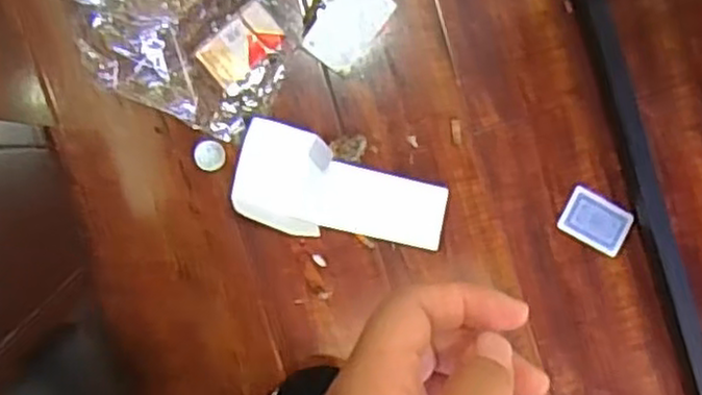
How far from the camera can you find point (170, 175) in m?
0.797

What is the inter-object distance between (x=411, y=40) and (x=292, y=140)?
177 mm

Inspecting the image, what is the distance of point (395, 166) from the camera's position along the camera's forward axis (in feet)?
2.787

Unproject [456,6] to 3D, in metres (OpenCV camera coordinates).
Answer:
(0.118, -0.214, 0.855)

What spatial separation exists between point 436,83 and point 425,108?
0.031m

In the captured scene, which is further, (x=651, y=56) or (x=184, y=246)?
(x=651, y=56)

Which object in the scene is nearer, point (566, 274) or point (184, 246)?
point (184, 246)

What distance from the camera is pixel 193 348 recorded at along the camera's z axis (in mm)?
817

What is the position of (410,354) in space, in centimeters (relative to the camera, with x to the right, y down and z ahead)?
(1.8, 4.8, 23.2)

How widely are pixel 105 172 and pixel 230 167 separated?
0.424ft

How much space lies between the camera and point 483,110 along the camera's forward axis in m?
0.870

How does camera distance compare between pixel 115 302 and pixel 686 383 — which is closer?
pixel 115 302

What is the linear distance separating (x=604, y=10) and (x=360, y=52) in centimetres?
27.4

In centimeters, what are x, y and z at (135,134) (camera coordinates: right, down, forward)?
(-22.3, -6.5, 78.5)

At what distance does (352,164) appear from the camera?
82.5 centimetres

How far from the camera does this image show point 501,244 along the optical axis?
869 mm

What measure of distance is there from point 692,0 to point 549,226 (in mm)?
312

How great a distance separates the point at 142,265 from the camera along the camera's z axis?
2.626ft

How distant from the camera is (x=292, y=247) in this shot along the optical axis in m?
0.830

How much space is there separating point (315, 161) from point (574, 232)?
0.317 m

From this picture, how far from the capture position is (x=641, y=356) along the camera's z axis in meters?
0.922
